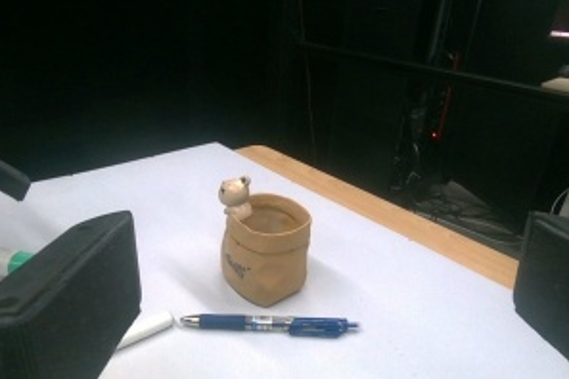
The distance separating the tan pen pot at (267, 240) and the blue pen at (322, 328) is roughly 8.7 centimetres.
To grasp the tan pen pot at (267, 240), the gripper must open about 7.3 centimetres.
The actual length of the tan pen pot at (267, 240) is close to 10.5 centimetres.
